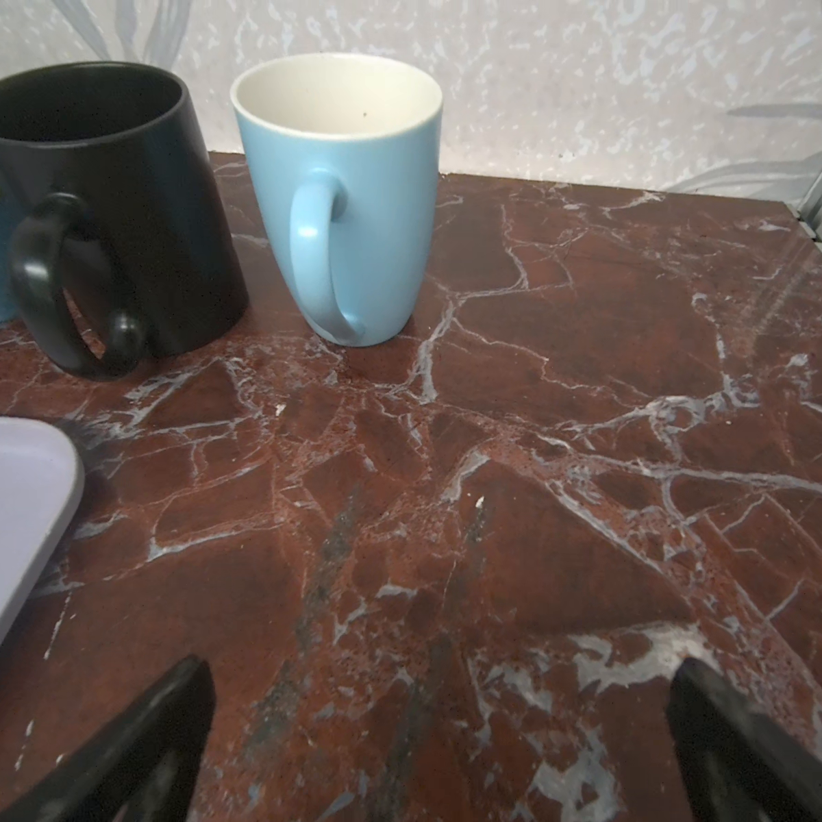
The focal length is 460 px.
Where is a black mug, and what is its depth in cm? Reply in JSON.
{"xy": [78, 107], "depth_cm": 20.9}
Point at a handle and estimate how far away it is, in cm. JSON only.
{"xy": [60, 212], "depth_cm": 16.7}
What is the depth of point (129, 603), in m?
0.163
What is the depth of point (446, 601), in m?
0.170
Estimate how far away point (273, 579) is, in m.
0.171
